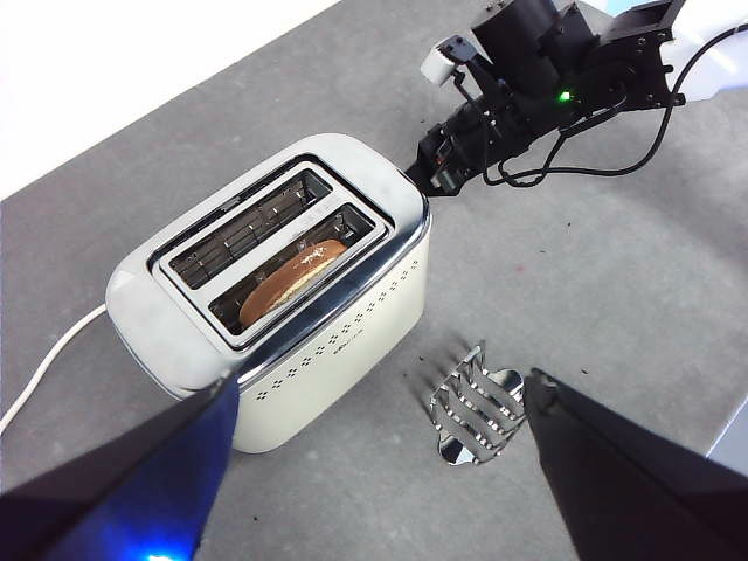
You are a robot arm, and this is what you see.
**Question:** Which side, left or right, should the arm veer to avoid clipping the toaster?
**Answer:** right

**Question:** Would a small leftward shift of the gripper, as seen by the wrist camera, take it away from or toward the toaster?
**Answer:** toward

